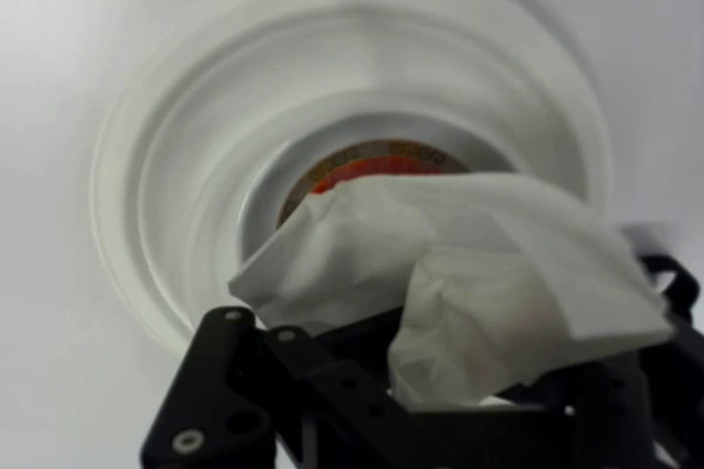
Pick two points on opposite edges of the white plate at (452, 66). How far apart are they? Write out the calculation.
True size ≈ 15.0 cm
Edge pixels: (91, 219), (571, 58)
Apparent size = √((571 - 91)² + (219 - 58)²) = 506 px
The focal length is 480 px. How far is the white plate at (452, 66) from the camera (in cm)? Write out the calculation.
Depth = focal length · true size / apparent size = 480 · 15.0 / 506 = 14.2 cm
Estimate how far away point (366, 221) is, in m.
0.141
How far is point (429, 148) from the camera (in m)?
0.142
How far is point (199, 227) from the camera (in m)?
0.156
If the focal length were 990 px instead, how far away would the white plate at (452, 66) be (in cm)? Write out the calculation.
Depth = focal length · true size / apparent size = 990 · 15.0 / 506 = 29.3 cm
